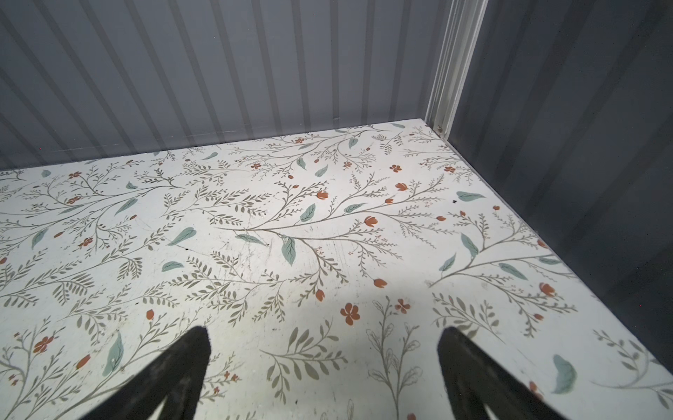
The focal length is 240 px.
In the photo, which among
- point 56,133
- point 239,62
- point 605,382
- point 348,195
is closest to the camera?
point 605,382

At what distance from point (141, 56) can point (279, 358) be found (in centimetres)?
45.0

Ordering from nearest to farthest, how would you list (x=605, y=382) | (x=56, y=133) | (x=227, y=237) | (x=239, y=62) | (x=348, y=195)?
(x=605, y=382), (x=227, y=237), (x=348, y=195), (x=239, y=62), (x=56, y=133)

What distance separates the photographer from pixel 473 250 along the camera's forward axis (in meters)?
0.240

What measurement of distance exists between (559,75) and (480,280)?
23.2 cm

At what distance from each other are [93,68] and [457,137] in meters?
0.617

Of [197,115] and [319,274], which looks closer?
[319,274]

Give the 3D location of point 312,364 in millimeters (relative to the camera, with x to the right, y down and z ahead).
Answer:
(-9, 114, 180)

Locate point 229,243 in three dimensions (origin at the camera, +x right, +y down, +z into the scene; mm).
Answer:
(-107, 41, 266)

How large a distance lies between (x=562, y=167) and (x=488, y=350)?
220 mm

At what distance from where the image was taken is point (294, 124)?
462 millimetres

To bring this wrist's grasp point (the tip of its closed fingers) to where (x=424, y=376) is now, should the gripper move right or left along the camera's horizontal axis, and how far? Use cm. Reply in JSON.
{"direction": "right", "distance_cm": 7.3}

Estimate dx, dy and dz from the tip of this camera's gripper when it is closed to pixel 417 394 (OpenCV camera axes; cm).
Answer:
(6.6, 7.3, 6.9)

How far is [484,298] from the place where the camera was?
0.206 meters

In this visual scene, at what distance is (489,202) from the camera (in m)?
0.285

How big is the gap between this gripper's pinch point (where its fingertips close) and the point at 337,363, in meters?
0.106

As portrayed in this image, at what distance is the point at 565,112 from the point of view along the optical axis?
0.837 ft

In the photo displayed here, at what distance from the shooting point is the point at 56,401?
172 millimetres

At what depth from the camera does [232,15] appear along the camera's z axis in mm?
346

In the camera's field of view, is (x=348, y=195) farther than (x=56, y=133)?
No

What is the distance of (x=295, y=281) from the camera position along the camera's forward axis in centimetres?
22.9

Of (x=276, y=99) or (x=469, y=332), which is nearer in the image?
(x=469, y=332)

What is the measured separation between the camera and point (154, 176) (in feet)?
1.210

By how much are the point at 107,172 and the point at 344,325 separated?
1.442 ft

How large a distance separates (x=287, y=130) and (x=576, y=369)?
46.4cm

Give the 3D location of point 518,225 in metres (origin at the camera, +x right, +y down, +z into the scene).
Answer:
(0.213, 0.021, 0.258)

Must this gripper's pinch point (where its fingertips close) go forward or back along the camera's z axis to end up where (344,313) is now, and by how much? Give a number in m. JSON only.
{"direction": "forward", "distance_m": 0.111}
